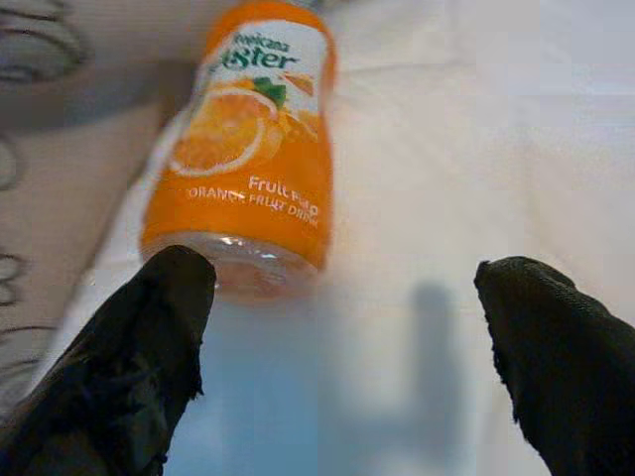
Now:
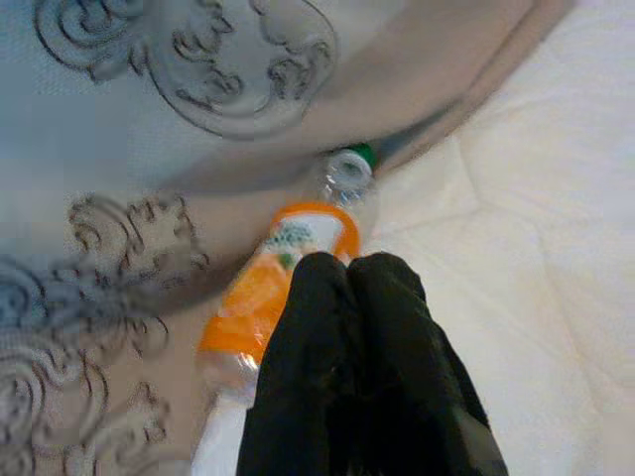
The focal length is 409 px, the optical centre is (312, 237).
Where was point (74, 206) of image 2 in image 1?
out of view
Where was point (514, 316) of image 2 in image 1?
[479, 192]
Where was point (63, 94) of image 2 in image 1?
out of view
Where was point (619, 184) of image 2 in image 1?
[608, 63]
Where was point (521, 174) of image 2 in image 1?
[510, 29]
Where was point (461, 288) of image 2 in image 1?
[426, 153]
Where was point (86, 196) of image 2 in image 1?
out of view
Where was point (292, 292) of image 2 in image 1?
on the gripper
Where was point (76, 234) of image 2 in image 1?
out of view
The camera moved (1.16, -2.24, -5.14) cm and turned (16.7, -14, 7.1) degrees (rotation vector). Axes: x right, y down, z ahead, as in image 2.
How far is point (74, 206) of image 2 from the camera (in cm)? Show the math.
In image 1: out of view, so can't triangulate
Depth by eye ≈ 16.3 cm
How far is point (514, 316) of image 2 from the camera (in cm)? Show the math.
In image 1: (479, 192)
Lens distortion: small
With the camera's turn undone = (479, 192) rotated by (-16.7, 14, -7.1) degrees = (612, 284)
Parallax in x = 612 - 514 = 98 px
Pixels from centre = 612 - 312 = 300 px
Depth = (focal length · move right - pixels from centre · move ahead) / parallax = (409 · 1.16 - 300 · (-5.14)) / 98 = (474.44 - (-1542)) / 98 = 2016.44 / 98 = 20.6 cm
